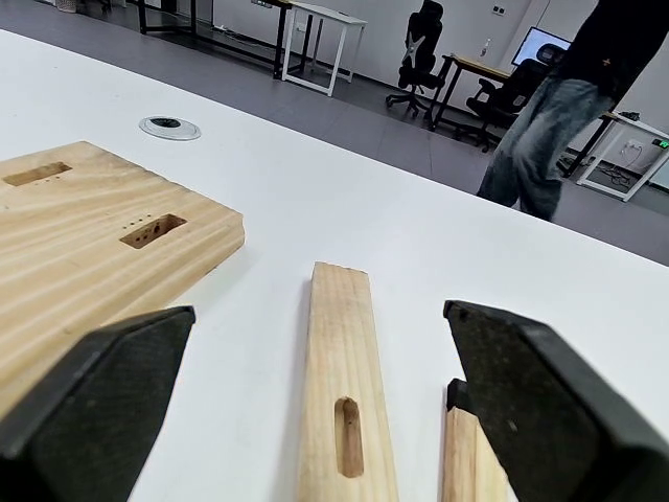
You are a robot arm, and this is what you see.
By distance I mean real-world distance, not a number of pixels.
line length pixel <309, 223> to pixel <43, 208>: 16 centimetres
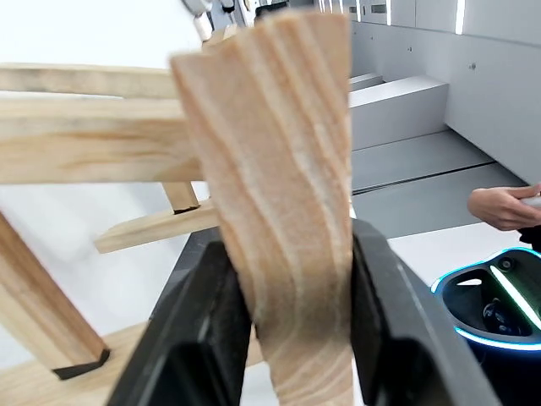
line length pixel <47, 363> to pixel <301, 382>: 14 centimetres
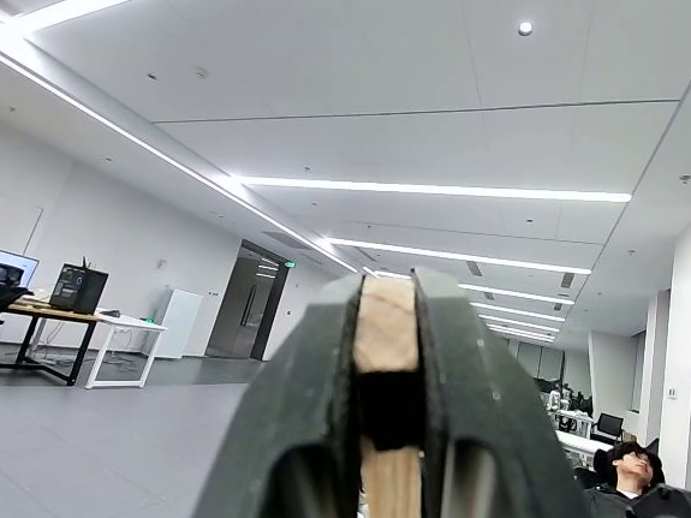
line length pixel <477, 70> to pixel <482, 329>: 233 centimetres
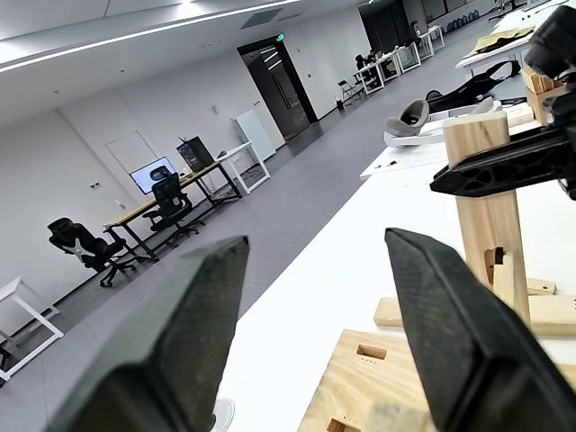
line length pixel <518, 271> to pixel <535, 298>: 11 centimetres
